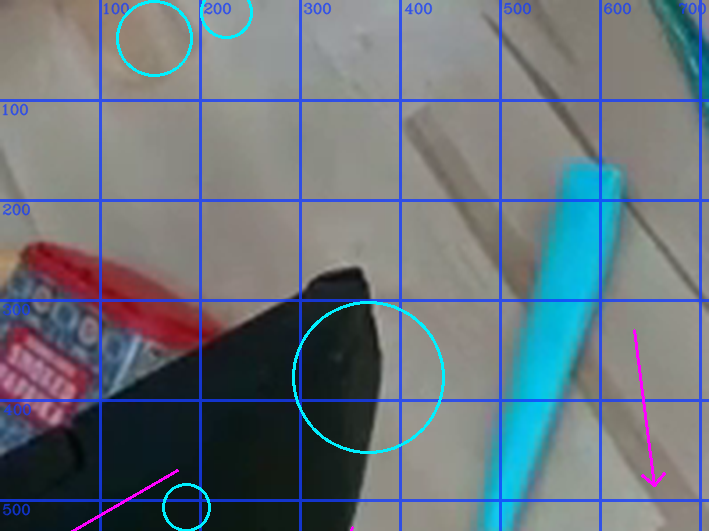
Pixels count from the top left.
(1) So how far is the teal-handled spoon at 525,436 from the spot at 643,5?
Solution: 13.8 cm
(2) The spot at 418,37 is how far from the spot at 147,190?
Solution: 11.1 cm
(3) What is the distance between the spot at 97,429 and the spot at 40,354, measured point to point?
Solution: 31.0 cm
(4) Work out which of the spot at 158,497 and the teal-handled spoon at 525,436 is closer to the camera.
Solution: the spot at 158,497
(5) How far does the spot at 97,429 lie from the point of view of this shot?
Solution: 8.2 cm
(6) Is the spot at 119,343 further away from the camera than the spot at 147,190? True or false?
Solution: false
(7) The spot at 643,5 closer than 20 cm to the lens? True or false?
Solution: false
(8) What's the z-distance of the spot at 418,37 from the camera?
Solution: 39.5 cm
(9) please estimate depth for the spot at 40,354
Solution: 38.3 cm
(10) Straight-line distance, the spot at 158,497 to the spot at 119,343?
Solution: 29.7 cm
